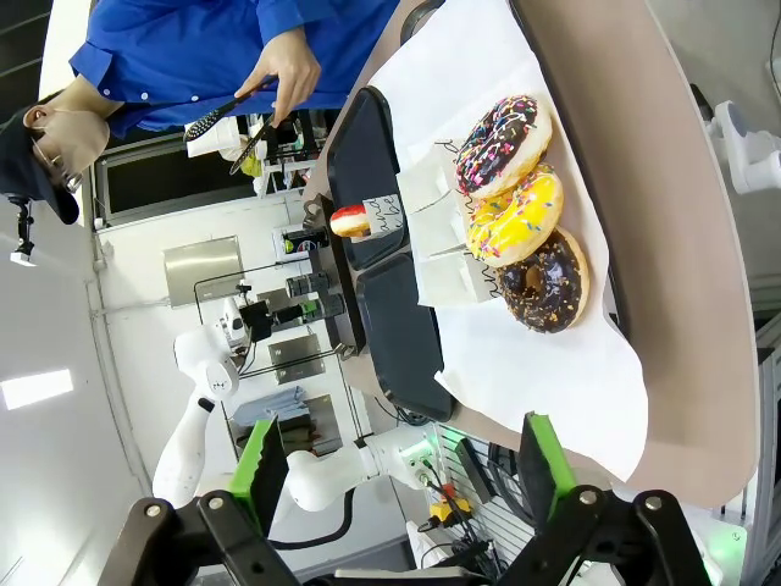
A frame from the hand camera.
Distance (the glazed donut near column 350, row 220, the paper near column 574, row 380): 0.40 m
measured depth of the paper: 0.36 m
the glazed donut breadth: 0.05 m
